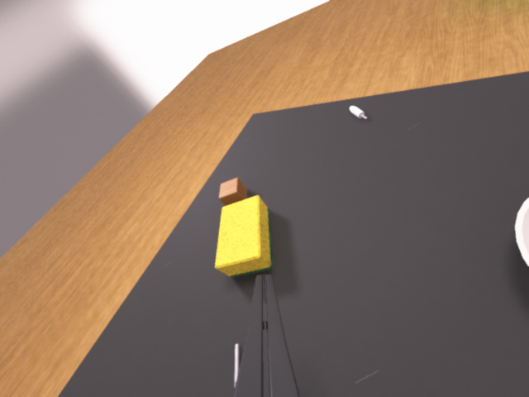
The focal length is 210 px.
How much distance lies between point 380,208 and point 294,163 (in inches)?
5.72

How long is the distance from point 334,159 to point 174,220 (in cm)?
167.0

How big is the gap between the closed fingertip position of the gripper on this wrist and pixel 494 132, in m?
0.29

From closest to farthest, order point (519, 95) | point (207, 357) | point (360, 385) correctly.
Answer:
point (360, 385) → point (207, 357) → point (519, 95)

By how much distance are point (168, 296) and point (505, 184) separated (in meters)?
0.39

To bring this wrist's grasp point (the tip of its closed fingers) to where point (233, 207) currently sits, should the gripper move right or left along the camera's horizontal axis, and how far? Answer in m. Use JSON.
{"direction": "left", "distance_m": 0.041}

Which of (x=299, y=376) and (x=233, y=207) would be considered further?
(x=233, y=207)

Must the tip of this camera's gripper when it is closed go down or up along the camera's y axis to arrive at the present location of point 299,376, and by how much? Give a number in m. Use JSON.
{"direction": "down", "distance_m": 0.099}

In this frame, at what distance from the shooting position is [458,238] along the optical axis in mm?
184

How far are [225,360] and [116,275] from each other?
1845 mm

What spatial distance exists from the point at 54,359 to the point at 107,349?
1816 millimetres

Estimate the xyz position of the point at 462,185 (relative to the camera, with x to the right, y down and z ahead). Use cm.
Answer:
(19.4, -1.3, 20.8)

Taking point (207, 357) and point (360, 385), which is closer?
point (360, 385)

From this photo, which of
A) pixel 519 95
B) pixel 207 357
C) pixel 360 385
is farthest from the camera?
pixel 519 95

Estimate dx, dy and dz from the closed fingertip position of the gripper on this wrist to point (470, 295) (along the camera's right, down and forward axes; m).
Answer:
(0.156, 0.024, 0.030)

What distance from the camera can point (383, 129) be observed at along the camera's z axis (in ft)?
0.97

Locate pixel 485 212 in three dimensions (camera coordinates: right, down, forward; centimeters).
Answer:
(19.5, 1.3, 18.6)

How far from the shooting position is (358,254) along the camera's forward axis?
21.1 cm

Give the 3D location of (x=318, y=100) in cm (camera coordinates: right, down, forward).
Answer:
(47.3, -85.6, 184.9)

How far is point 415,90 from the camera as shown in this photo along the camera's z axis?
31.3 cm

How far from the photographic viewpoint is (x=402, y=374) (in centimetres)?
15.1

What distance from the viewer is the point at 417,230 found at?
20.1cm

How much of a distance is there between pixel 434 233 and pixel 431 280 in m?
0.04

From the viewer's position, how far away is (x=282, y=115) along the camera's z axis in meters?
0.43

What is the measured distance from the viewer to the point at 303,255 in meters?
0.24

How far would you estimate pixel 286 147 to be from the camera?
36.6 cm
